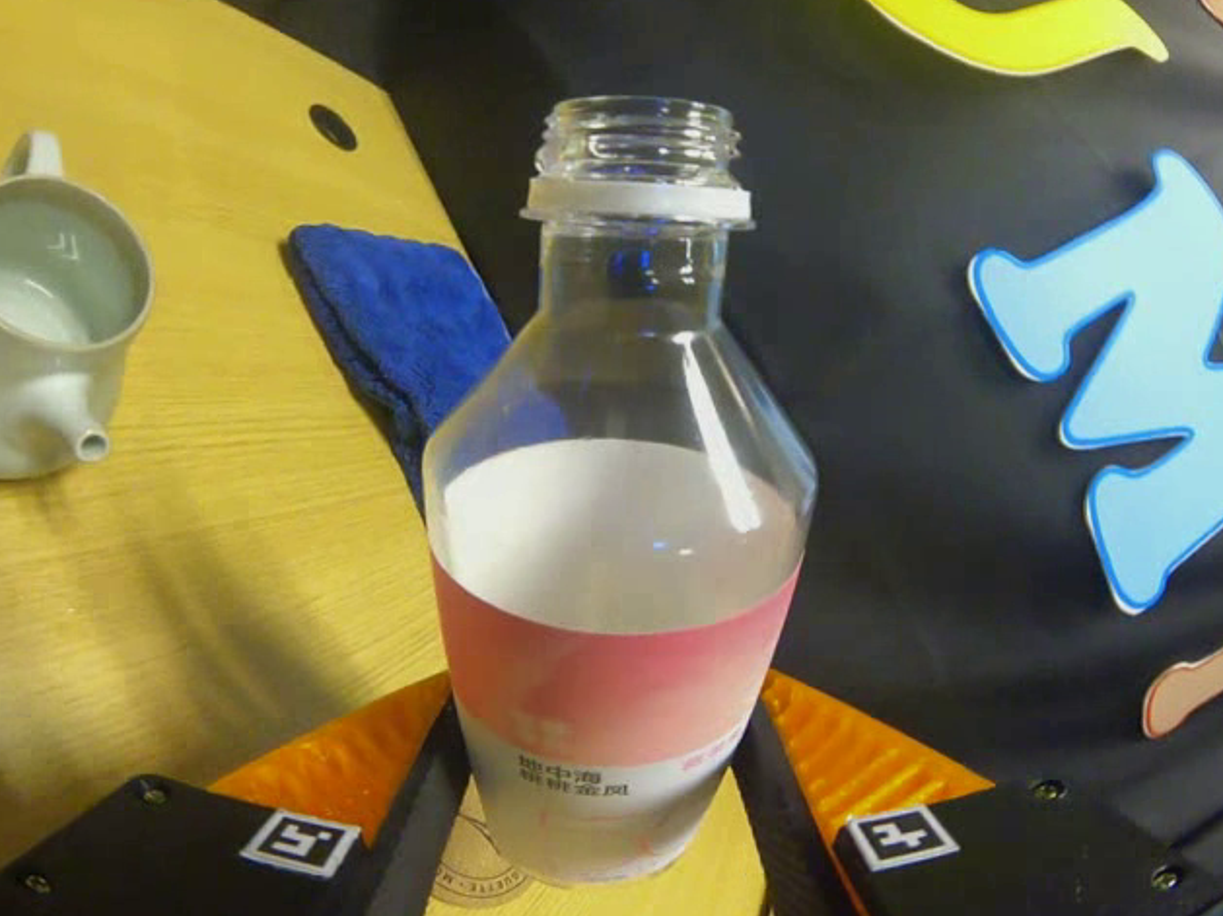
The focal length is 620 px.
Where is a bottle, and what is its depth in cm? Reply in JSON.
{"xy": [613, 506], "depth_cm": 7.2}
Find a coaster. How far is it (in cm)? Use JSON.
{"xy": [481, 862], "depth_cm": 18.0}
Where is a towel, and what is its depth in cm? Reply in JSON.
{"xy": [397, 316], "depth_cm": 32.7}
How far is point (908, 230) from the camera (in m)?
0.432
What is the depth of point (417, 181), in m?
0.547
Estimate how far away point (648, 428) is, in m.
0.076
